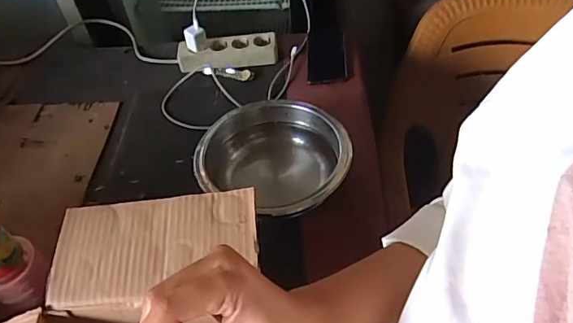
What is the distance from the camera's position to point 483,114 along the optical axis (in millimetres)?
285

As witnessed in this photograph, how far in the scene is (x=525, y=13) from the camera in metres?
1.101

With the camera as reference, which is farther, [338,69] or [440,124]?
[440,124]

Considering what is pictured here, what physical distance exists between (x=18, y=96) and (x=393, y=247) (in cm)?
86.8

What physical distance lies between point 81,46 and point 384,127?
0.703 meters

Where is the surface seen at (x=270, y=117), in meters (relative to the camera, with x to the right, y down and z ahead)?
(-0.027, -0.073, 0.786)

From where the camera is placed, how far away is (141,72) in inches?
38.68

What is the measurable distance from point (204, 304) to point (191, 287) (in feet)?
0.036

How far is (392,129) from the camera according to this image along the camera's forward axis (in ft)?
3.705

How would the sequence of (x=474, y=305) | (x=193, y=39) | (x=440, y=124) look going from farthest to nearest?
(x=440, y=124) → (x=193, y=39) → (x=474, y=305)

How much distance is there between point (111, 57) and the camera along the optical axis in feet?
3.316

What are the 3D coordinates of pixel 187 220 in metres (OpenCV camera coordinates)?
(-0.113, 0.067, 0.543)

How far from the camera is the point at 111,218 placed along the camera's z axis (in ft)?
1.823

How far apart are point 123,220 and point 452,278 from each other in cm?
40.9

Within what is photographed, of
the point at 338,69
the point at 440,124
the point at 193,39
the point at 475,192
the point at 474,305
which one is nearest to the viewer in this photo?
the point at 474,305

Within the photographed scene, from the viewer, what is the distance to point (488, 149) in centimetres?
27.9

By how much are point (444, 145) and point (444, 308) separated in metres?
0.959

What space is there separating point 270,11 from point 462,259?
3.502ft

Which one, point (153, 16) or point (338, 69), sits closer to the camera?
point (338, 69)

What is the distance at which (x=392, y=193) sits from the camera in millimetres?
1142

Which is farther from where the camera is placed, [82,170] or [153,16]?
[153,16]

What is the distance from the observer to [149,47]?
103.9 centimetres

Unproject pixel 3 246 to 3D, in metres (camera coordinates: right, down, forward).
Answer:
(-0.332, 0.099, 0.553)
